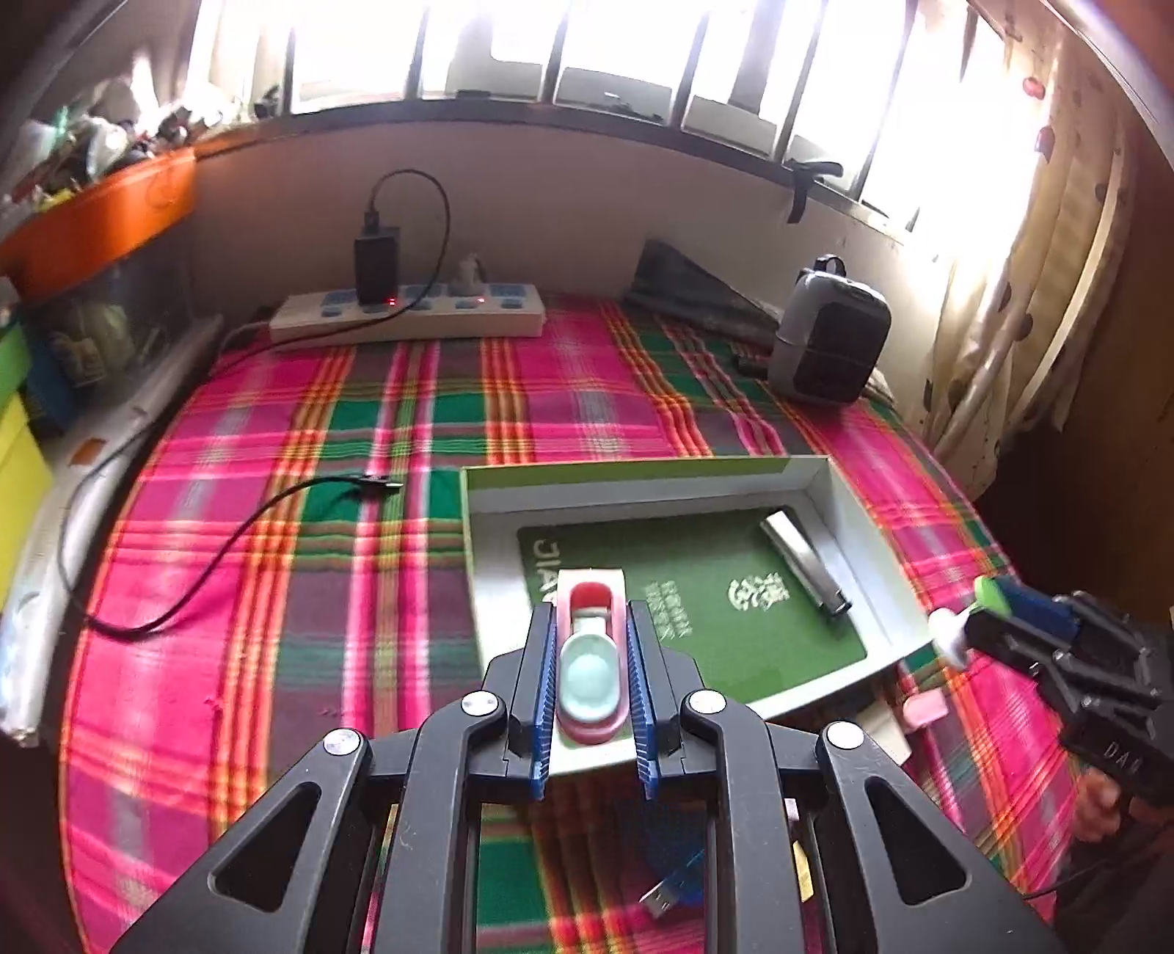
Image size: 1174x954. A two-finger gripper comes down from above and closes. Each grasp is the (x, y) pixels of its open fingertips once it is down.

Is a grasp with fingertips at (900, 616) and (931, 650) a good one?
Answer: No

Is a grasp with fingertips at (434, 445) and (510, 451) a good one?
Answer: No

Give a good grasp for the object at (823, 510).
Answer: [[785, 668], [819, 749]]

